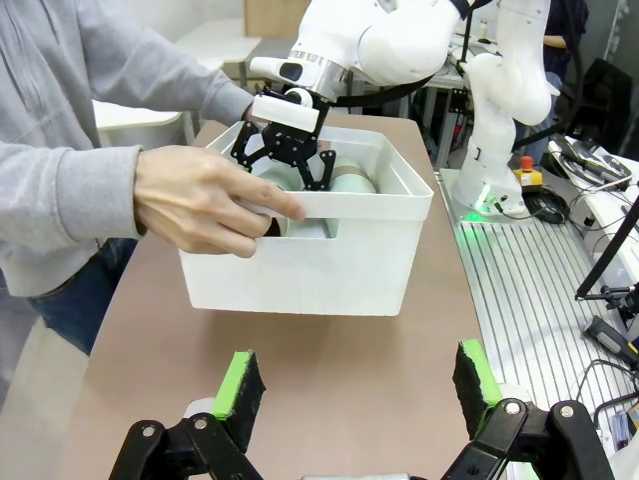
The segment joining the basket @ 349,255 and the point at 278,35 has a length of 202.2 centimeters.
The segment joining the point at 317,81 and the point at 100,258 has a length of 53.5 centimeters.
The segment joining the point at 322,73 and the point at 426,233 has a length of 36.6 centimeters.
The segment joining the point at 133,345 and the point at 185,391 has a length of 11.7 centimeters.
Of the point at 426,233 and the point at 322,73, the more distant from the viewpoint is the point at 426,233.
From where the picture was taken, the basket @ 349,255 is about 37.4 centimeters away.
